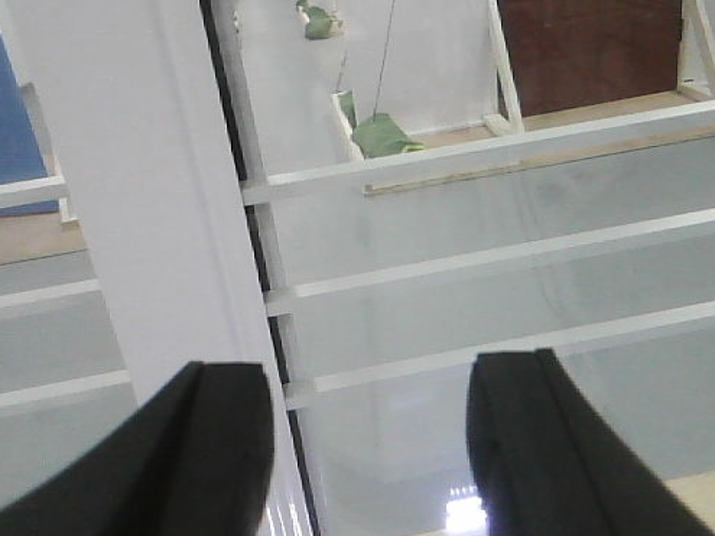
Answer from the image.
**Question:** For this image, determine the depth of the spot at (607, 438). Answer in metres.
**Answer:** 0.094

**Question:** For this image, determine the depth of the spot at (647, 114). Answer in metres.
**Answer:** 0.375

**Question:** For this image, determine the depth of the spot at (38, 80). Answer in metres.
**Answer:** 0.342

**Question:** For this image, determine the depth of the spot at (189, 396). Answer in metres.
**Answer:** 0.102

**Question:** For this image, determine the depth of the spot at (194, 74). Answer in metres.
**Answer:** 0.326

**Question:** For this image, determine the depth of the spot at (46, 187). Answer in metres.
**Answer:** 0.422

